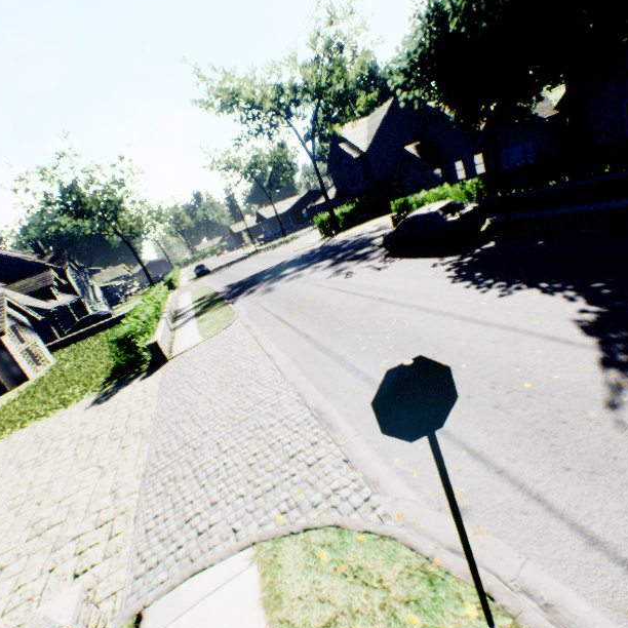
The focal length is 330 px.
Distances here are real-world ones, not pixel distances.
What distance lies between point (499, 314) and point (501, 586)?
530 cm

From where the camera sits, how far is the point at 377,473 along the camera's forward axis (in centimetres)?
427

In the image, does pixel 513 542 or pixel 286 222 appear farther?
pixel 286 222

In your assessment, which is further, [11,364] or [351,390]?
[11,364]

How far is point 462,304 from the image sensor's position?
26.2 feet

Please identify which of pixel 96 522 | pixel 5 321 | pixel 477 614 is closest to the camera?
pixel 477 614

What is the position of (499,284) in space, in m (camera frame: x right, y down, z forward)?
(4.67, -0.74, 8.26)

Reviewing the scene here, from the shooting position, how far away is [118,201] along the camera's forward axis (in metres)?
50.4

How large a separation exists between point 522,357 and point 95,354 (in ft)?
72.1

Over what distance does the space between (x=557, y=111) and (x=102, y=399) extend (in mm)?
27928

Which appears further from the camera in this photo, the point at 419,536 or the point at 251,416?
the point at 251,416

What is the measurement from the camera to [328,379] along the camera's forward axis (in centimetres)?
696

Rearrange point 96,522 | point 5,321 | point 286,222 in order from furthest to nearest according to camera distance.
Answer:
point 286,222
point 5,321
point 96,522

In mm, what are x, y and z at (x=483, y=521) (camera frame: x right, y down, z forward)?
(1685, 2059, 3266)

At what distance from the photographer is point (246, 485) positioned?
487 cm

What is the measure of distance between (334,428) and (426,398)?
3.74 meters

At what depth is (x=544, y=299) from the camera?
22.3 ft

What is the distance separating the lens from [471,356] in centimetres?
587

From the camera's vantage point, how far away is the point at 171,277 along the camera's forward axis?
41.8 meters

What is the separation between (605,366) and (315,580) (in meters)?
4.61

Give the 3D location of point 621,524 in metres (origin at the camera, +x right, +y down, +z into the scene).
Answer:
(2.67, 1.83, 2.86)

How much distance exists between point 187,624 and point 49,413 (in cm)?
1231

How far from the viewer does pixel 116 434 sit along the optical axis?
833 centimetres
